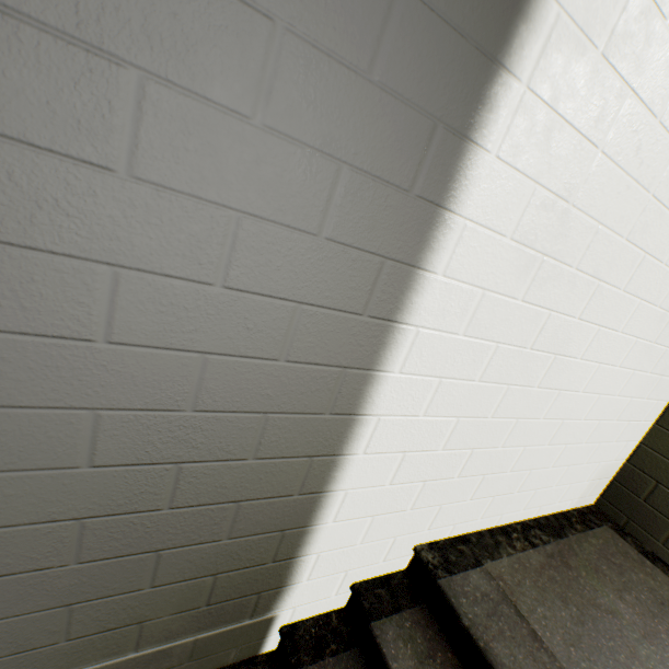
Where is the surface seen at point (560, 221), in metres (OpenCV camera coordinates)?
(0.74, -0.37, 1.14)

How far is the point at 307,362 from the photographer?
3.17ft

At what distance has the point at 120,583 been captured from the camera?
40.6 inches

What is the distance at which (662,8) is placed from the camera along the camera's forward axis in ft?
3.10

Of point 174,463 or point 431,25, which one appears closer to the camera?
point 431,25

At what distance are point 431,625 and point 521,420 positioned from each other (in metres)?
1.00

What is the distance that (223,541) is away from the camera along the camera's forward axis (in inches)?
44.8

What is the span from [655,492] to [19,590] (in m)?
3.32

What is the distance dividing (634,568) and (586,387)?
1.32 meters

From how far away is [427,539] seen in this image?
1.73 metres

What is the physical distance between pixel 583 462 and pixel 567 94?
2110 mm

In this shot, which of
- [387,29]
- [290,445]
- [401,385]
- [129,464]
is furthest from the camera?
[401,385]

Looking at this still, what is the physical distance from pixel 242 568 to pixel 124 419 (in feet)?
2.54

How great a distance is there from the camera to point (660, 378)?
82.4 inches

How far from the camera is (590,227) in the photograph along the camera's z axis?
122cm

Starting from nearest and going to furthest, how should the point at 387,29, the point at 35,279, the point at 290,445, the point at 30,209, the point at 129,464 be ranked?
the point at 30,209
the point at 35,279
the point at 387,29
the point at 129,464
the point at 290,445

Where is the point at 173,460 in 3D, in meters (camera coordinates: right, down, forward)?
(-0.42, 0.33, 0.92)

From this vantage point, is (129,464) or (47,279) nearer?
(47,279)

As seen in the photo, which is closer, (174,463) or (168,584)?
(174,463)

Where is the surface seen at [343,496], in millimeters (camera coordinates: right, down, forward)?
(33, 604, 1296)

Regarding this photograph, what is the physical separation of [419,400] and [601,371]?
1.14 m

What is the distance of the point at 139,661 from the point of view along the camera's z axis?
1224mm

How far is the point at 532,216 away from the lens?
1.08m
